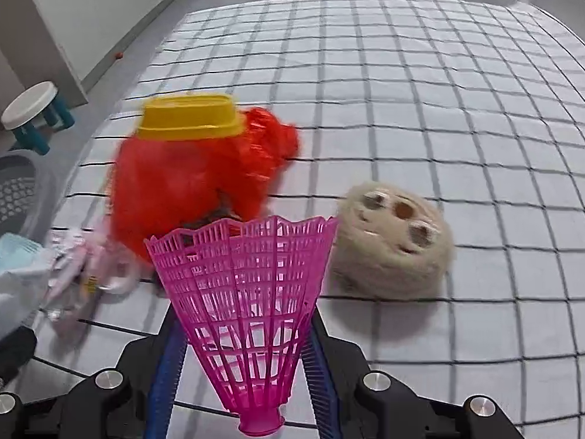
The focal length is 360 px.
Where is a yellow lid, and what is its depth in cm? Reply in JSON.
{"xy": [169, 117], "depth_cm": 20.0}
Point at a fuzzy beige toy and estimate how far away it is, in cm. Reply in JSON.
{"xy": [393, 246], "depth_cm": 17.5}
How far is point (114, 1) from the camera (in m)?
1.47
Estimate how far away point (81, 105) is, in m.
1.42
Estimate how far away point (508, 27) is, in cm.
36.2
